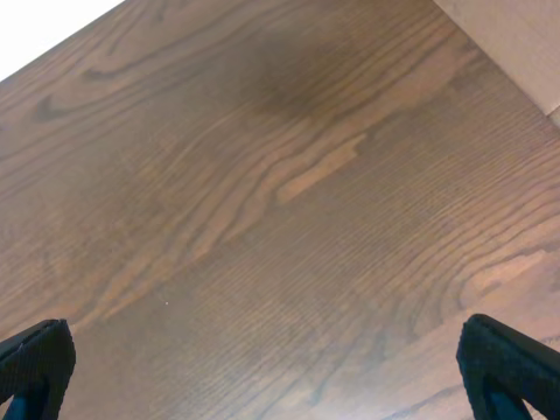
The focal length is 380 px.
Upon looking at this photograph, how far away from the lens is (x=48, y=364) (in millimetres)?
76

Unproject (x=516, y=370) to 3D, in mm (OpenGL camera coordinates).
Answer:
(49, -33, -81)

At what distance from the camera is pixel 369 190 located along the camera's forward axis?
395mm

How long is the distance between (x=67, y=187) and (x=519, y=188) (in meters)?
0.489

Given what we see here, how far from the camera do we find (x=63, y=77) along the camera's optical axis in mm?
468

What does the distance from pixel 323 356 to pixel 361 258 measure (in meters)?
0.101

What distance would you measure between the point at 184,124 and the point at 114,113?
9.3 centimetres

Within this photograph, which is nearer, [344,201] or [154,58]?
[344,201]

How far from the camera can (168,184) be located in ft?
1.377

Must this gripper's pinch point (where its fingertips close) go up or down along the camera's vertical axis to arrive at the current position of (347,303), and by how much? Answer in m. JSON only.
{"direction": "down", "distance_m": 0.057}

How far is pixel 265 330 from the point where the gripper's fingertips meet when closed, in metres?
0.292

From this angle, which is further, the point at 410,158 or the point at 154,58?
the point at 154,58

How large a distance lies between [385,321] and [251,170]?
0.204 metres

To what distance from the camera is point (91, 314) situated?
395 mm

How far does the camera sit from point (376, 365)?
1.175 feet

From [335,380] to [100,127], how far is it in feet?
1.261

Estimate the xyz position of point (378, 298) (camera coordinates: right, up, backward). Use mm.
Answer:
(94, -85, -371)

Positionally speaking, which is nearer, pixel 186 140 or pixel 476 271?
pixel 476 271

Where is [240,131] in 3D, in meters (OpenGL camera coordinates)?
(-0.044, 0.089, -0.425)

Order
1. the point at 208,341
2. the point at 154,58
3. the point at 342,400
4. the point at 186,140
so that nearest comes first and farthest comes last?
1. the point at 342,400
2. the point at 208,341
3. the point at 186,140
4. the point at 154,58

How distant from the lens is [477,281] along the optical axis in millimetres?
366

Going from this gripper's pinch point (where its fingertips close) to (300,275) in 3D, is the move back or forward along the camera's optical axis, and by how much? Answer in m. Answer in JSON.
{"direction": "forward", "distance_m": 0.288}

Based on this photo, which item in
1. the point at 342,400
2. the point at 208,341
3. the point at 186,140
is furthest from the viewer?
the point at 186,140

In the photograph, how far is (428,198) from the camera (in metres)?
0.387

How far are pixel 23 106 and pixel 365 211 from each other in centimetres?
44.4

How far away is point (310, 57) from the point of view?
0.437 metres

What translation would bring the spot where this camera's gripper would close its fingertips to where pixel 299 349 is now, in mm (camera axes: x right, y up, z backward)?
(24, -100, -273)
